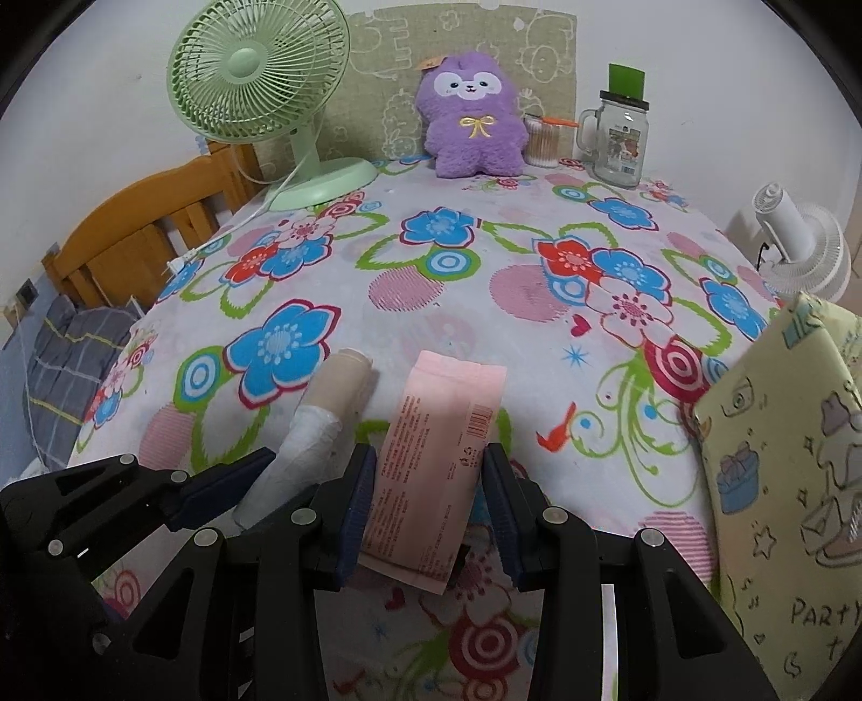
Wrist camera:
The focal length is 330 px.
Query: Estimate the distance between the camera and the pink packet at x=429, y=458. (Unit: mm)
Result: 119
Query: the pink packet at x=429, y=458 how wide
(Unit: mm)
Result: 37
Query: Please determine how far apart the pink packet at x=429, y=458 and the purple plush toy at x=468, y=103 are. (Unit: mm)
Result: 431
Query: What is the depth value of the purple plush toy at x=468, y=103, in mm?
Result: 324
